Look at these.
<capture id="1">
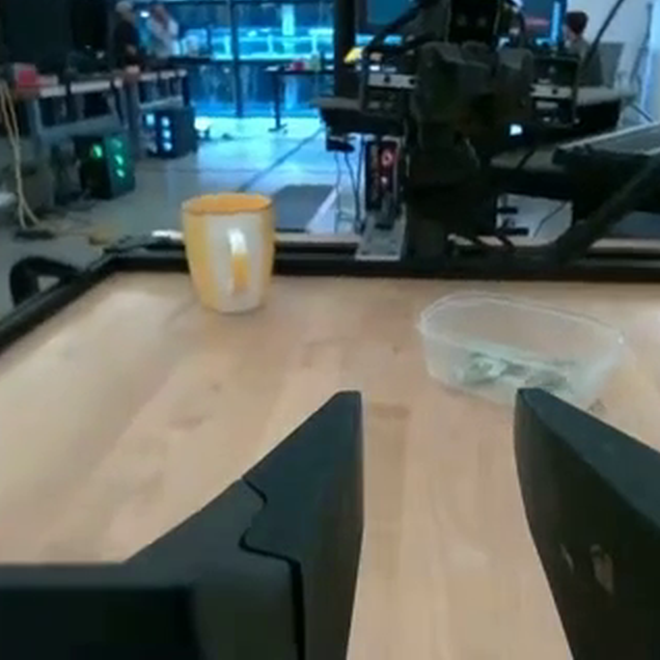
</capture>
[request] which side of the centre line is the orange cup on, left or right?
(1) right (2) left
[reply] 2
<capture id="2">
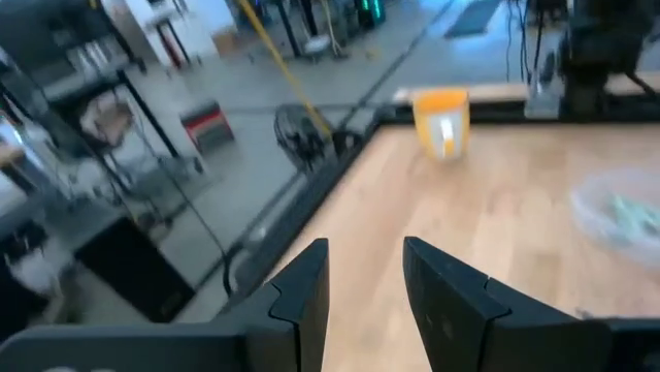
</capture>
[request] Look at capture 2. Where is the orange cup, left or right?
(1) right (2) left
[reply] 1
